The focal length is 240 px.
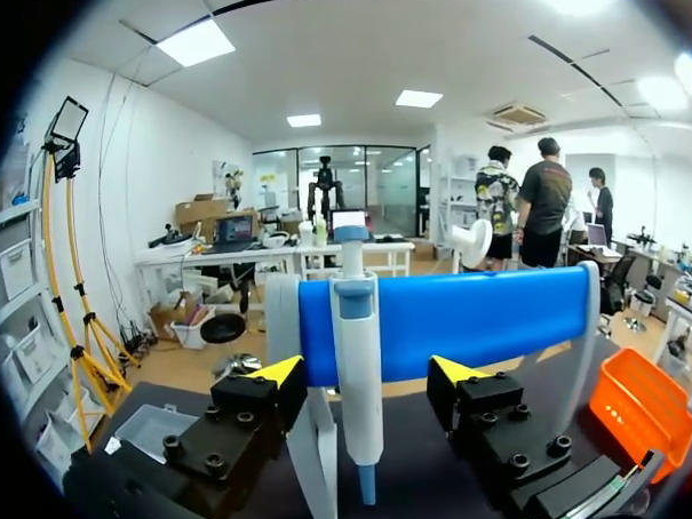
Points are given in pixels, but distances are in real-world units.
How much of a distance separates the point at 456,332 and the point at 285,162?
5963mm

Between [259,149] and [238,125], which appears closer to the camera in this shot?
[238,125]

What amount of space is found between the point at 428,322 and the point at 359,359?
2.24 inches

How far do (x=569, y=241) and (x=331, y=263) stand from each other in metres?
2.992

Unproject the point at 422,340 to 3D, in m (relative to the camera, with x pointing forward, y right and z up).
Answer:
(0.144, 0.048, -0.052)

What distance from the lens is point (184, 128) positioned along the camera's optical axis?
2434 mm

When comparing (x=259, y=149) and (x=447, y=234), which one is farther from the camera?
(x=259, y=149)

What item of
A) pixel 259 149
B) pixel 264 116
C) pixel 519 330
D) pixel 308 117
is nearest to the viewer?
pixel 519 330

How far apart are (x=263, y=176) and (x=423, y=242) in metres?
4.021

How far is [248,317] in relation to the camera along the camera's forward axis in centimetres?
223.8

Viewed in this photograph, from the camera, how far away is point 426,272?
334.1 centimetres

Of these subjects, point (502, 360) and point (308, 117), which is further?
point (308, 117)

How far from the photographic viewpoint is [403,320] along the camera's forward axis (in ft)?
0.472

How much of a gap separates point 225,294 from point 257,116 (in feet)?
10.023

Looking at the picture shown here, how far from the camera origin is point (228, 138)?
12.610 ft

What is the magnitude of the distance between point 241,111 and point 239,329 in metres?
3.494

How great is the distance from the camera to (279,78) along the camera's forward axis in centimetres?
228.3

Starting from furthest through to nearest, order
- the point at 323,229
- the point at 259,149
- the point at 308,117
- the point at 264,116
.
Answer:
the point at 259,149 > the point at 308,117 > the point at 264,116 > the point at 323,229

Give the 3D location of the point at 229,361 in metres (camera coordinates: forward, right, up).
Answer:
(1.461, -0.834, -0.704)

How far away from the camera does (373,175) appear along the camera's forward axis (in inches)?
218.34

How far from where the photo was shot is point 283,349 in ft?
0.446

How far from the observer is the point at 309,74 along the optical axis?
2287 millimetres

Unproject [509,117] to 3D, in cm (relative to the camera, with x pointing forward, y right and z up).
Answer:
(280.6, 261.1, 240.4)
